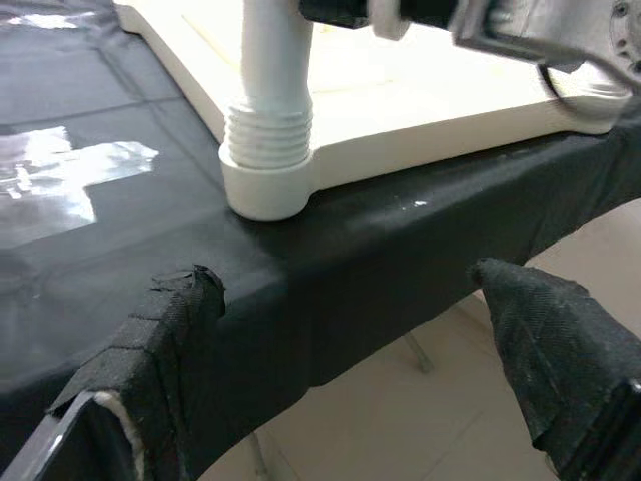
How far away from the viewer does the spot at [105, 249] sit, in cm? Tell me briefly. From the lens, the spot at [105, 249] is about 20 cm away.
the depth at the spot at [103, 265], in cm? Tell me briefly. From the viewpoint of this photo, the spot at [103, 265] is 19 cm away.
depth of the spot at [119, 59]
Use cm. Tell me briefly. The z-distance from the camera to the spot at [119, 59] is 38 cm.
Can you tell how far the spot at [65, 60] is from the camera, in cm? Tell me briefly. The camera is separated from the spot at [65, 60] by 37 cm.
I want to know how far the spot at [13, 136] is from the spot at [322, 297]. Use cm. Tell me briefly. Between the spot at [13, 136] and the spot at [322, 297], the distance is 23 cm.
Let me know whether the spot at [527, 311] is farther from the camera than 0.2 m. No.
